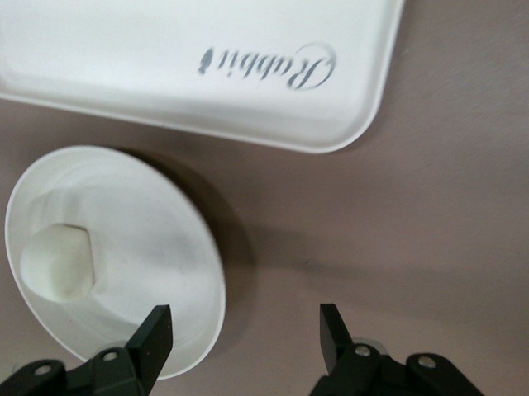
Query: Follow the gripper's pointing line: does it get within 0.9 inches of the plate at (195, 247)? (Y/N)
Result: N
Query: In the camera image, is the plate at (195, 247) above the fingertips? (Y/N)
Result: Y
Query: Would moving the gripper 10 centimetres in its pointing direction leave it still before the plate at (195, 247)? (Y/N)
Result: N
